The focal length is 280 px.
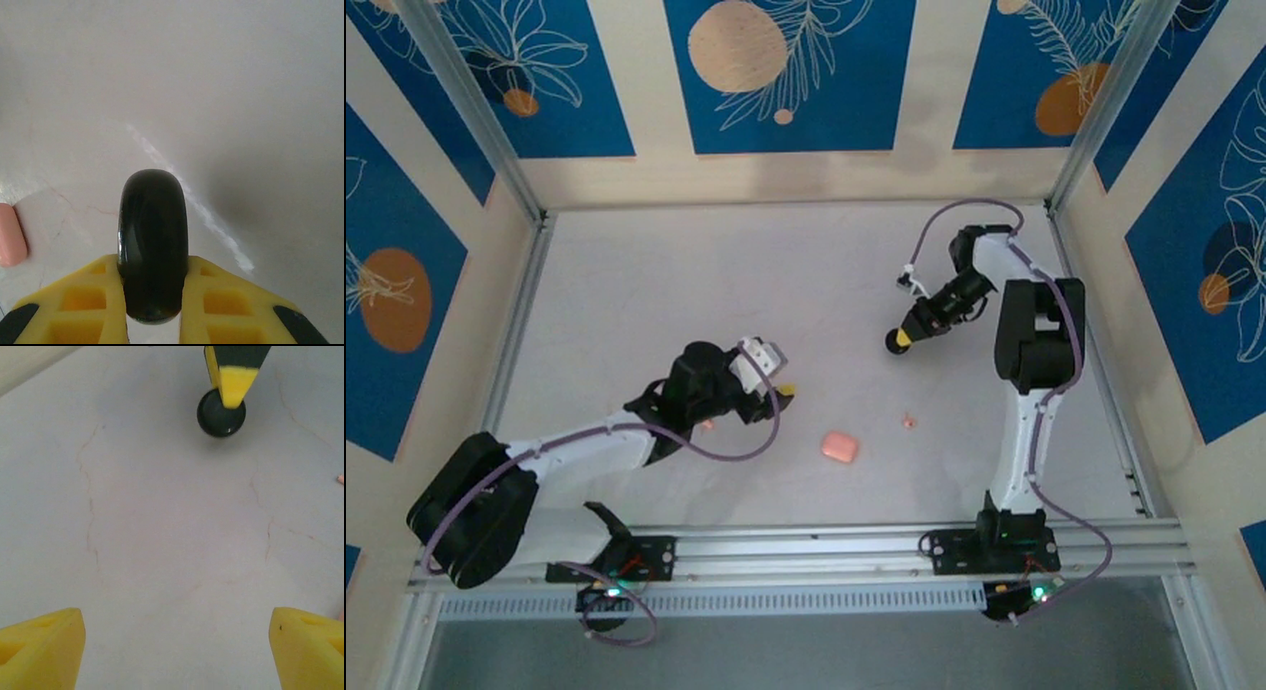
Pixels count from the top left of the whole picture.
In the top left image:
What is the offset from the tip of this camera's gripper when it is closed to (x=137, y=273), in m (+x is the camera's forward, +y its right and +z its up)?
(-0.018, -0.004, 0.006)

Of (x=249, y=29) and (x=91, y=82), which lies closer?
(x=249, y=29)

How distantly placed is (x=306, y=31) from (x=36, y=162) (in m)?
0.20

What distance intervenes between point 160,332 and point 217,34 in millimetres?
159

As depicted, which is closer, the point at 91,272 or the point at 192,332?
the point at 192,332

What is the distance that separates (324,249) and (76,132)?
148mm

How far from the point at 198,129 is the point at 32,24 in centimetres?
15.1

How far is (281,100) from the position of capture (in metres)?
0.10

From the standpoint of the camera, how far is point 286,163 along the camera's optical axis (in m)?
0.11

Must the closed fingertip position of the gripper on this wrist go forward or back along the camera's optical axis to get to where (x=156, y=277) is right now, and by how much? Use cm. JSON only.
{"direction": "back", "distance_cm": 2.0}

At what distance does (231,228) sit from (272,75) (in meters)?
0.06

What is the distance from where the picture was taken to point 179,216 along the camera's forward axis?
3.19 inches

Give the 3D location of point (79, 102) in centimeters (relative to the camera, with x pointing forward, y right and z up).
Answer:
(17.2, -5.8, 4.3)

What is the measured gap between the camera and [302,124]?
0.10 m

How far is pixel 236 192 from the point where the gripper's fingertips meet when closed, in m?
0.05

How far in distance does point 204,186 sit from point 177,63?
0.06m

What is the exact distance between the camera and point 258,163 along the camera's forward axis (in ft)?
0.37

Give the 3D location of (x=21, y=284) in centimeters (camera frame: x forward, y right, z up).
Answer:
(28.0, -15.6, -11.7)

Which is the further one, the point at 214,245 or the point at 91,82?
the point at 91,82

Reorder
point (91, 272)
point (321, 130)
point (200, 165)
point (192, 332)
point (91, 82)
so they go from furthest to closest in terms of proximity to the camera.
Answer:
point (91, 82), point (200, 165), point (321, 130), point (91, 272), point (192, 332)

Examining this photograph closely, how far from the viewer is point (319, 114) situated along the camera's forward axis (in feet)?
0.32

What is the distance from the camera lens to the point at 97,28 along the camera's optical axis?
0.498ft

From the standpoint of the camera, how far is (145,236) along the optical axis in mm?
75

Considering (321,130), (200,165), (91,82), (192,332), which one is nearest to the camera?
(192,332)

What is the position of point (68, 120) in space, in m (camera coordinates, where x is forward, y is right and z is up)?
(0.182, -0.069, 0.034)

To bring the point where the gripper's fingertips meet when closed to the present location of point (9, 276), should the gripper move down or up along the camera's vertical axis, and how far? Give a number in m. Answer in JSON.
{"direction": "down", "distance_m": 0.082}

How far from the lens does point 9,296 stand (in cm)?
30.9
